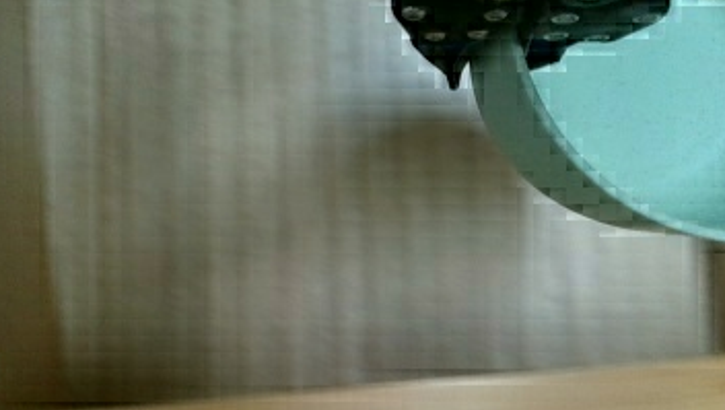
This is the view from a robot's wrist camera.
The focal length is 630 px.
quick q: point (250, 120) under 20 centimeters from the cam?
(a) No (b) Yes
a
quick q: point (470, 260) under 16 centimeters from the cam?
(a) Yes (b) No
b
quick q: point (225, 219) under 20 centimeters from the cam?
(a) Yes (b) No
b
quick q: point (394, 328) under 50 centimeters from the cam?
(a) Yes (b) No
a
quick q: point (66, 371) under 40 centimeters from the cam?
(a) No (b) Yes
b
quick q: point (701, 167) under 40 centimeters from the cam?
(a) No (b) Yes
b
